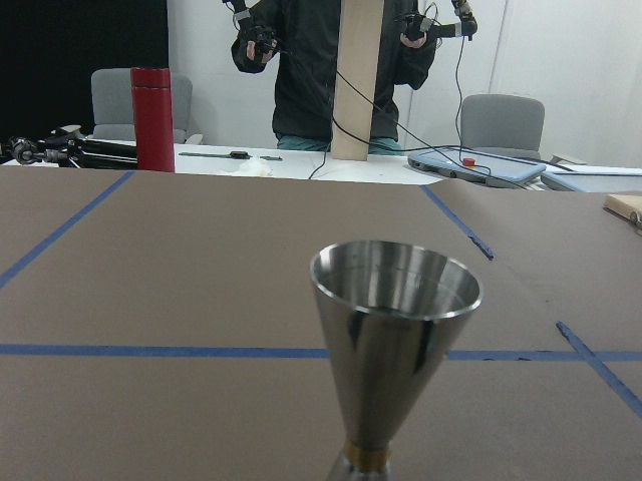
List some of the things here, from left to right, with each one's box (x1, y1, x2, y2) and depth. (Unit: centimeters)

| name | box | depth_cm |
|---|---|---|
| red cylinder | [130, 67, 175, 172] | 77.1 |
| silver metal jigger | [310, 241, 483, 481] | 14.6 |
| wooden post | [331, 0, 384, 160] | 113.1 |
| laptop | [408, 146, 546, 188] | 112.3 |
| gray office chair | [460, 94, 545, 160] | 221.4 |
| laptop | [541, 171, 642, 192] | 107.6 |

